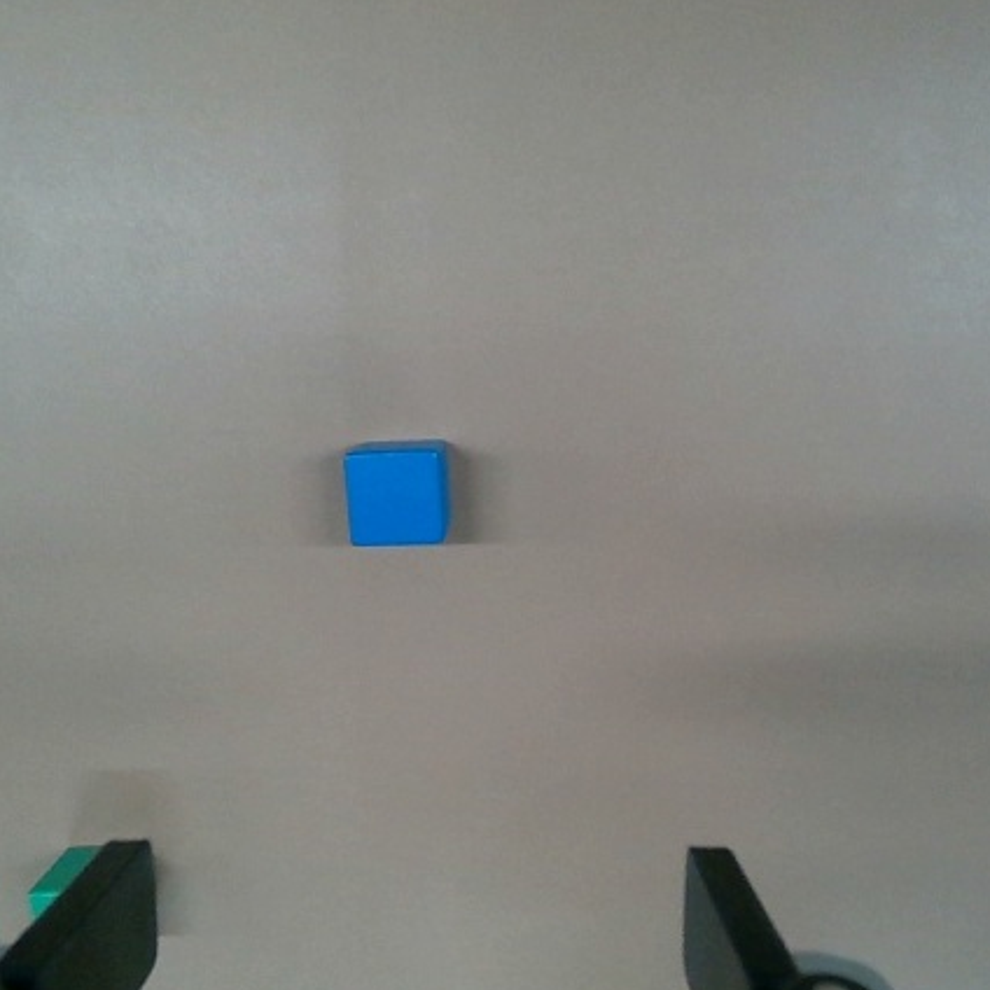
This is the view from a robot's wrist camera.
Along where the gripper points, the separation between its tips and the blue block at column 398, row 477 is 31.5 cm.
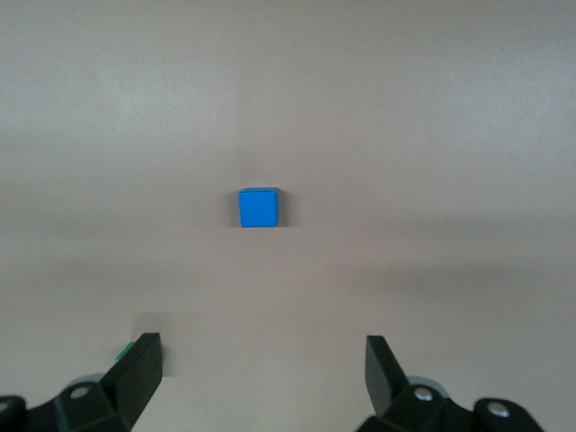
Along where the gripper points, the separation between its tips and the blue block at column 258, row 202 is 32.0 cm.
